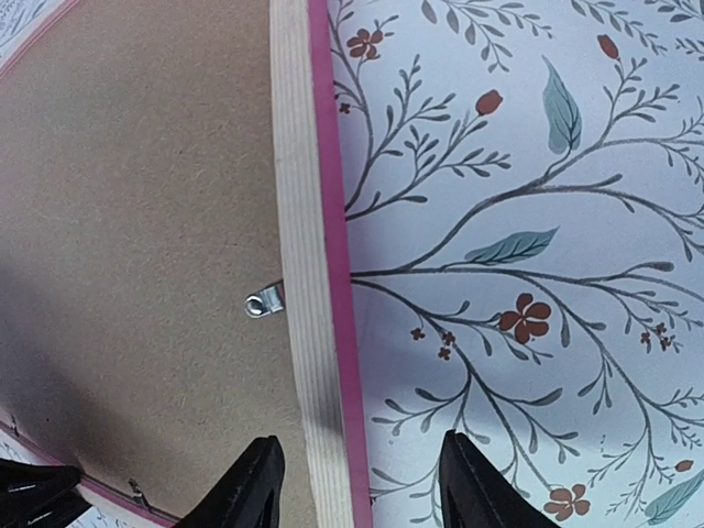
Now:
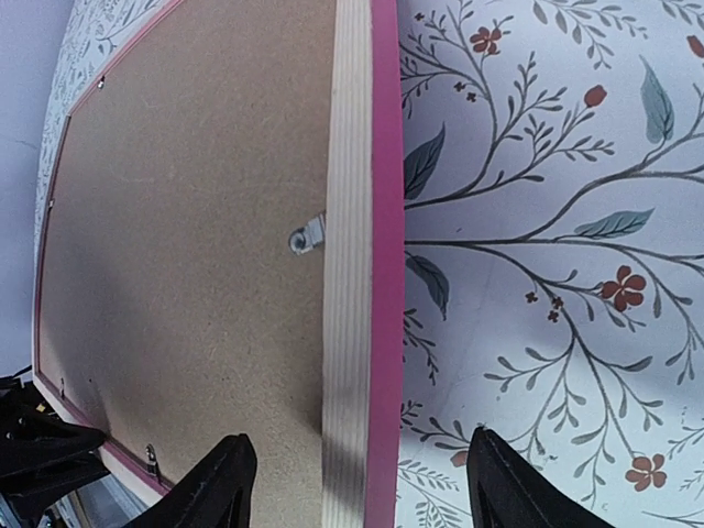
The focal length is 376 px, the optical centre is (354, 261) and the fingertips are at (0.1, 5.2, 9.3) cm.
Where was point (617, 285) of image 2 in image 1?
[517, 315]
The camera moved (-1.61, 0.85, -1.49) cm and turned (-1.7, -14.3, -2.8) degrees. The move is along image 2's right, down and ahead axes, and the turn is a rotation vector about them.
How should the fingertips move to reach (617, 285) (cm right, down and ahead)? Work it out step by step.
Match in image 1: (517, 315)
Lens distortion: large, but it mostly cancels out here
Without the rotation = (517, 315) rotated by (1.7, 14.3, 2.8) degrees = (641, 323)
Parallax in y = 323 − 285 = 38 px
Pixels from centre = 323 − 261 = 62 px
Depth = (focal length × move down − pixels from centre × move ahead) / parallax = (376 × 0.85 − 62 × (-1.49)) / 38 = (319.6 − (-92.38)) / 38 = 411.98 / 38 = 10.8 cm
Right of the camera ≈ 9.1 cm
Down from the camera ≈ 0.8 cm
Offset = (right, down, depth) − fingertips = (9.1, 0.8, 10.8) − (0.1, 5.2, 9.3) = (9.0, -4.4, 1.5) cm
Would the fingertips close on that exact spot? no
